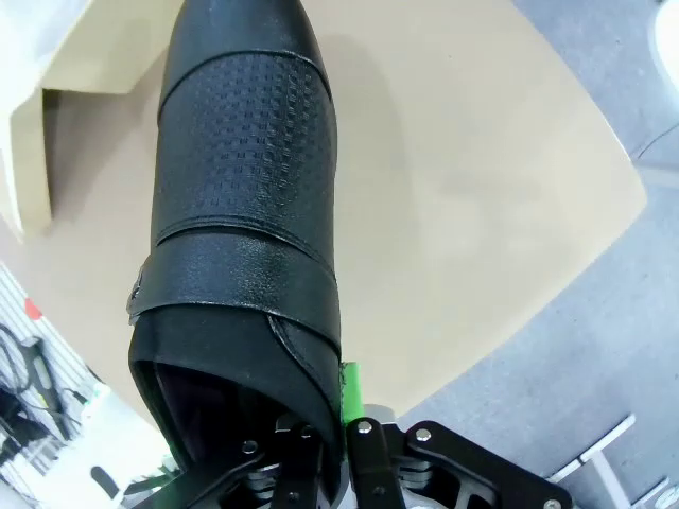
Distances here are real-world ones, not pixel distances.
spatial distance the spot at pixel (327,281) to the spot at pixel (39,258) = 0.439 m.
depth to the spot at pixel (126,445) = 0.488 m.
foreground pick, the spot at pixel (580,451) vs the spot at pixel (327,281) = The spot at pixel (327,281).
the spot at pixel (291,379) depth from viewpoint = 0.093 m.
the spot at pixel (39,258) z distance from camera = 0.369 m.
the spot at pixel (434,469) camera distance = 0.090 m.
